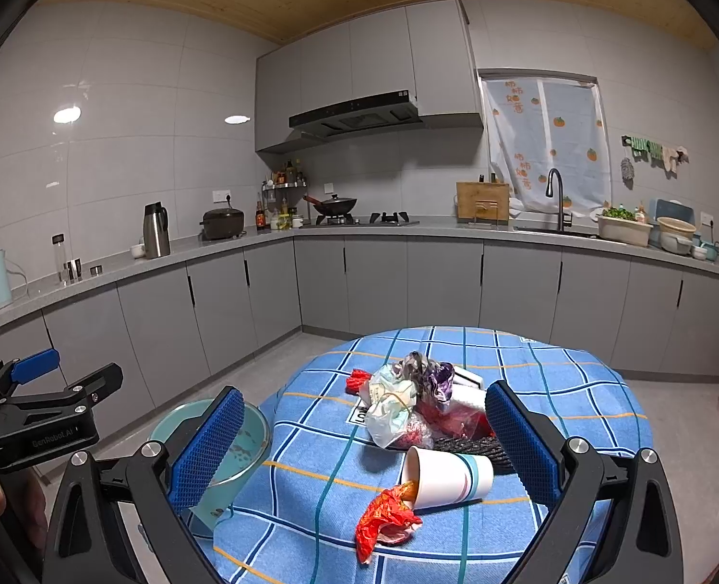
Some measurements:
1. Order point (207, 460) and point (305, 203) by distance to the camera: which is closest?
Point (207, 460).
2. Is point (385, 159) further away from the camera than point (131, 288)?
Yep.
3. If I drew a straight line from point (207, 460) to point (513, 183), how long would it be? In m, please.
2.14 metres.
